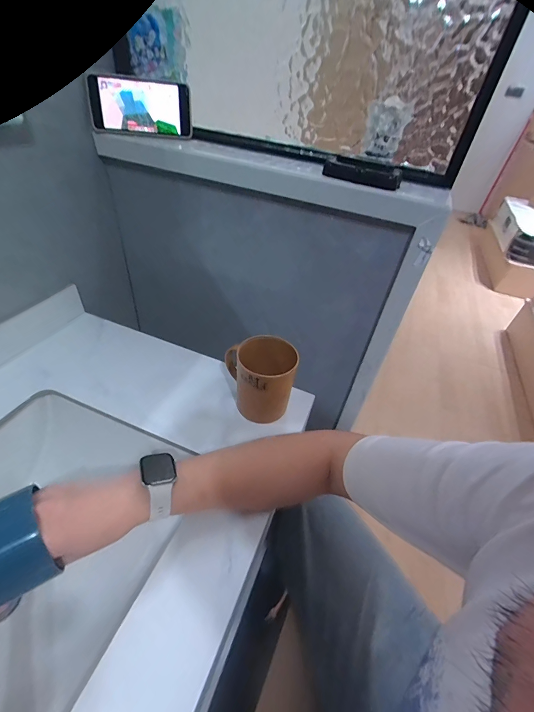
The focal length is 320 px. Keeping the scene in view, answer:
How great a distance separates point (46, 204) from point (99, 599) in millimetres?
596

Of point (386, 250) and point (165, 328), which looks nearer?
point (386, 250)

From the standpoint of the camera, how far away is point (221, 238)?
0.62m

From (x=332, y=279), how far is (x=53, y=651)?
632mm

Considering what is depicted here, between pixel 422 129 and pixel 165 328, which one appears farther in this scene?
pixel 165 328

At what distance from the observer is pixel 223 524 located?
14.62 inches

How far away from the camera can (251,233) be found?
0.59 meters

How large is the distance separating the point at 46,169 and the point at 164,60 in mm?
276

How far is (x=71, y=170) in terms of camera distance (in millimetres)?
554

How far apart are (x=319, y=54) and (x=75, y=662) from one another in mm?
823

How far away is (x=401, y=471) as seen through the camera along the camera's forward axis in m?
0.30

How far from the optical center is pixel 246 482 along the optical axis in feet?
1.21

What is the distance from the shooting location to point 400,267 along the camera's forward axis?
482mm

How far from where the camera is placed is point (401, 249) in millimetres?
462

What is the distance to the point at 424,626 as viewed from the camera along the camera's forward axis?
0.49 m

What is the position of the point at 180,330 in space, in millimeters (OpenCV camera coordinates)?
(-207, -61, 770)

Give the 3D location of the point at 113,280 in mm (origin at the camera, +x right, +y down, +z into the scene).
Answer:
(-341, -167, 714)

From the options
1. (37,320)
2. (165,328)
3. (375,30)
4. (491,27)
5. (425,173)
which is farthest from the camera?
(165,328)

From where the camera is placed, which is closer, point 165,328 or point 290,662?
point 290,662

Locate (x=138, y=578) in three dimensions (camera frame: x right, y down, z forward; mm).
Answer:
(-165, 286, 412)

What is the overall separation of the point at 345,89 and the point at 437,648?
63.6 cm

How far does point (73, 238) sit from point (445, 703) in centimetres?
76.3

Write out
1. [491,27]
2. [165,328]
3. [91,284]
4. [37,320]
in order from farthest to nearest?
[165,328] > [91,284] > [37,320] > [491,27]
